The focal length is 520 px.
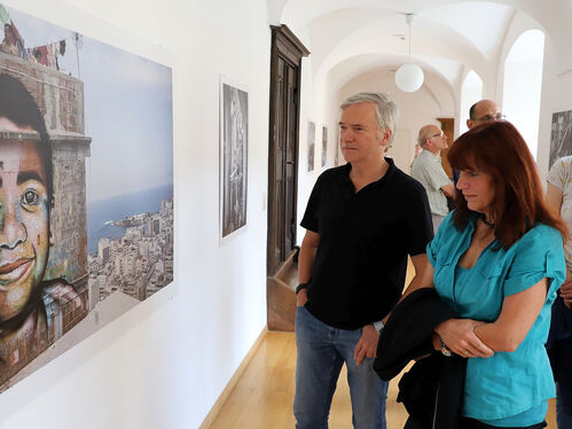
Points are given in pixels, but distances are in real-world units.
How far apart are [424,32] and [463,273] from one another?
8.05 m

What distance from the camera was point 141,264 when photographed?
2088 mm

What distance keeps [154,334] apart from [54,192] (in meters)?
1.03

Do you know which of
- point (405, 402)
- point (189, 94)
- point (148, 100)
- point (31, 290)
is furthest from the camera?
point (189, 94)

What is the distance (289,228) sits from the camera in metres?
6.21

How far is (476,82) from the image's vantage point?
40.1ft

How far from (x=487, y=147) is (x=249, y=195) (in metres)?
2.76

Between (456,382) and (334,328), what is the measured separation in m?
0.63

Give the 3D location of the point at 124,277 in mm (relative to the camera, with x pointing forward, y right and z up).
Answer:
(1957, -608, -235)

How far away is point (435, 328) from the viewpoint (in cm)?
154

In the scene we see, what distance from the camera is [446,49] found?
30.7ft

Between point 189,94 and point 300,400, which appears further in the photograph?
point 189,94

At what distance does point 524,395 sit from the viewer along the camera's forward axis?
1.50 m

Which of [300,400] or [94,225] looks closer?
[94,225]

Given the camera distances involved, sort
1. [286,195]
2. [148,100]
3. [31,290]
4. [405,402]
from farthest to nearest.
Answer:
1. [286,195]
2. [148,100]
3. [405,402]
4. [31,290]

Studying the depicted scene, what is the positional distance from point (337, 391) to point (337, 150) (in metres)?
11.4

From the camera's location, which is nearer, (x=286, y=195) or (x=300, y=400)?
(x=300, y=400)

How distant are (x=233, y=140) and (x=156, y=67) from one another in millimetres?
1355

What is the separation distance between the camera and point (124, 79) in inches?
73.3

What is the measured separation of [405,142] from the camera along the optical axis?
15.9 m

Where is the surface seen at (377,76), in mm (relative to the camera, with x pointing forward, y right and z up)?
(15396, 2678, 4041)

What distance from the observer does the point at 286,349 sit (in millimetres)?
4622

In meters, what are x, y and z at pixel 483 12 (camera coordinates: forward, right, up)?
(7.64, 2.85, 2.92)
